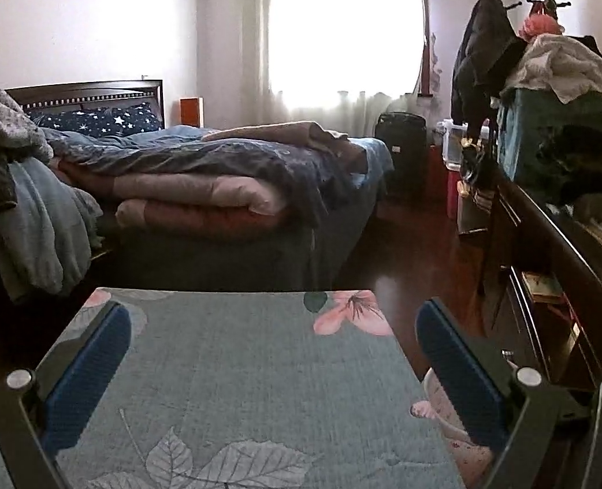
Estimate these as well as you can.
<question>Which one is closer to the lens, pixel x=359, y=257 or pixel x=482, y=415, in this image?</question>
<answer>pixel x=482, y=415</answer>
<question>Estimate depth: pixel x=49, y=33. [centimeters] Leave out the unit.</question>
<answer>174</answer>
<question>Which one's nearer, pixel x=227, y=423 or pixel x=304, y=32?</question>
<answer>pixel x=227, y=423</answer>
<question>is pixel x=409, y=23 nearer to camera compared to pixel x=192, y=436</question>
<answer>no</answer>
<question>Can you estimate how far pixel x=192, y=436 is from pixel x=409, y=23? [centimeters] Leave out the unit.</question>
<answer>339</answer>
